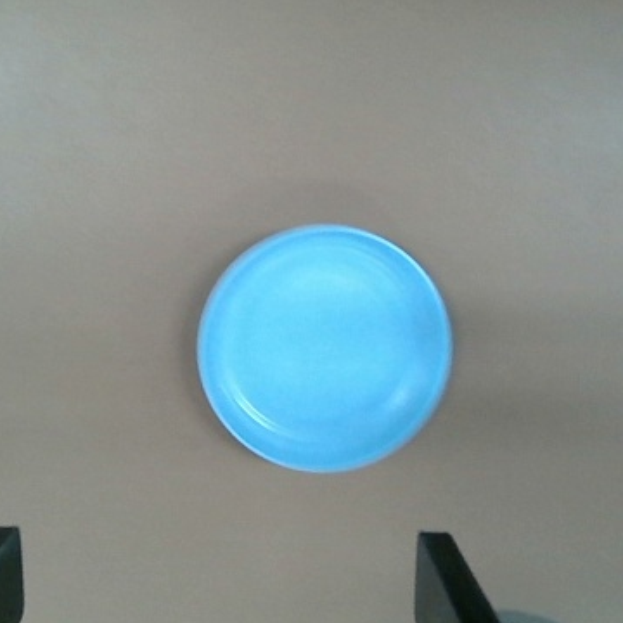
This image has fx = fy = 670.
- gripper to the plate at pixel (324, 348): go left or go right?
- right
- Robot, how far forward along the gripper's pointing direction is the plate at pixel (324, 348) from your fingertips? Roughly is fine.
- about 38 cm
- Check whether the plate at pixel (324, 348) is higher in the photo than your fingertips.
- yes
